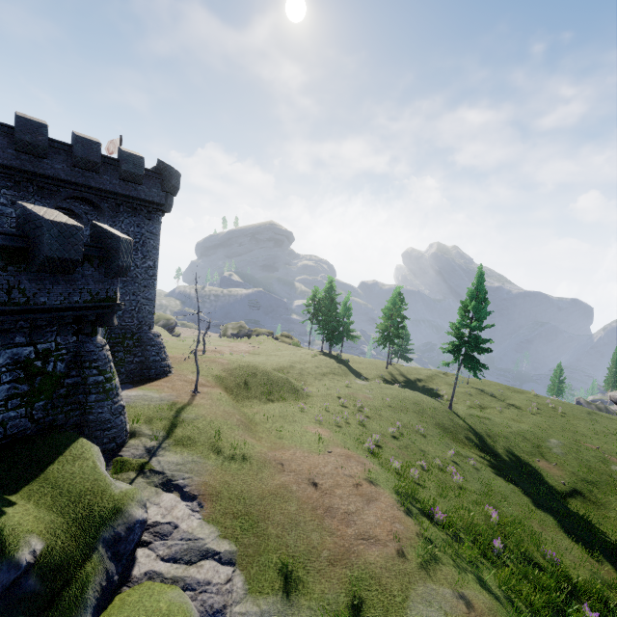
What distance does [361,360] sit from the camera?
5462 centimetres

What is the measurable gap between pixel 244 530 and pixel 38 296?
37.4 ft

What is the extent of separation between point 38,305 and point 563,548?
28.1m

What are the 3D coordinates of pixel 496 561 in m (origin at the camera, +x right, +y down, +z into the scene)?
(7.90, 10.61, 12.93)

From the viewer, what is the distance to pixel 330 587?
9.94 meters

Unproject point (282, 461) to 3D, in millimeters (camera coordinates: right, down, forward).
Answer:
(-1299, 7770, 15688)

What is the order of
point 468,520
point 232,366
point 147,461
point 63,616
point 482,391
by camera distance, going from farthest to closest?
1. point 482,391
2. point 232,366
3. point 468,520
4. point 147,461
5. point 63,616

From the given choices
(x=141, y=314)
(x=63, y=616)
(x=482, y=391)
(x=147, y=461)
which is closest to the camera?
(x=63, y=616)

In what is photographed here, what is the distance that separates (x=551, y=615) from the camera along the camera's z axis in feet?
37.1

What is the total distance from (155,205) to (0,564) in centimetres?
2066

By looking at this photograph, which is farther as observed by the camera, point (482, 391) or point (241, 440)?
point (482, 391)

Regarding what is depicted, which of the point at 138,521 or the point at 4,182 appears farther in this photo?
the point at 4,182

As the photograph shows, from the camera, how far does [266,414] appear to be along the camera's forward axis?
22641 mm

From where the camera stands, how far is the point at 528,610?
1050 centimetres

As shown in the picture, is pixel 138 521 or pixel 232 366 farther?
pixel 232 366

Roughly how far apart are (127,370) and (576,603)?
27251 millimetres

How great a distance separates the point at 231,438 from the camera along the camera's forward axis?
16719mm

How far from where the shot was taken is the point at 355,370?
4334cm

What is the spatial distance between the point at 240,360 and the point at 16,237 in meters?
21.2

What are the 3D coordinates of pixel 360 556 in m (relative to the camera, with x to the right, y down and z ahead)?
(1.79, 8.63, 10.72)

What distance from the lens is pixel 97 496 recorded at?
400 inches

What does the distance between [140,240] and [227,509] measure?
1886cm

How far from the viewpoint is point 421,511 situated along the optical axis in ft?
45.9
